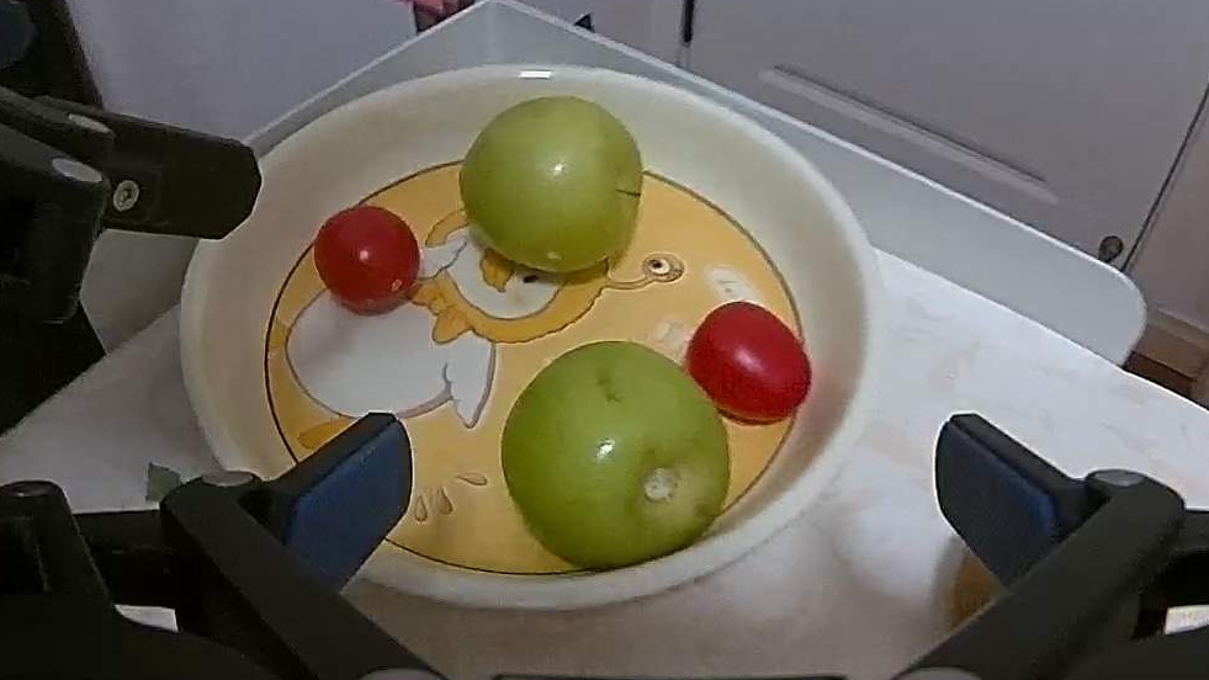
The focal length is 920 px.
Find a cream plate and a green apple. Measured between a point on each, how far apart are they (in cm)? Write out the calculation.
Cream plate: pixel (740, 216), depth ~ 31.1 cm
Green apple: pixel (616, 450), depth ~ 19.3 cm
Difference in the image plane ~ 6.1 cm
Depth difference = 31.1 - 19.3 = 11.8 cm
Total distance = sqrt(difference in the image plane**2 + depth difference**2) = sqrt(6.1**2 + 11.8**2) = 13.3 cm
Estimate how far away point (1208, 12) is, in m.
0.961
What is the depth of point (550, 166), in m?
0.264
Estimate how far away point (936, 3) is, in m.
1.183
